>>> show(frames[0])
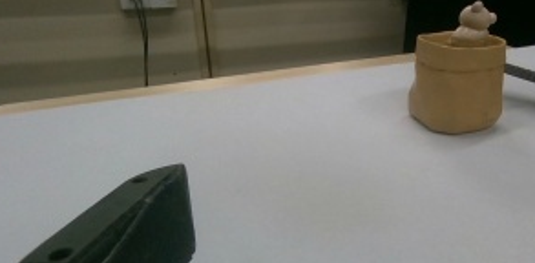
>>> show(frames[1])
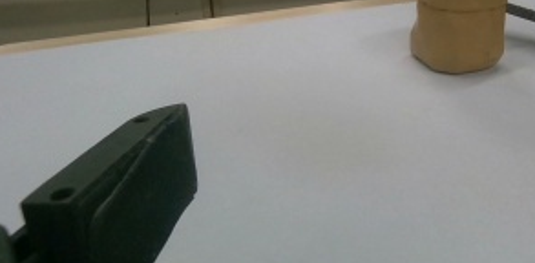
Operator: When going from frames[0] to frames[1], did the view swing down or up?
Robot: Down
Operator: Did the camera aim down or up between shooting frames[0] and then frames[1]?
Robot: Down
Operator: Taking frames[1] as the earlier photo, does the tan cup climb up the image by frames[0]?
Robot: No
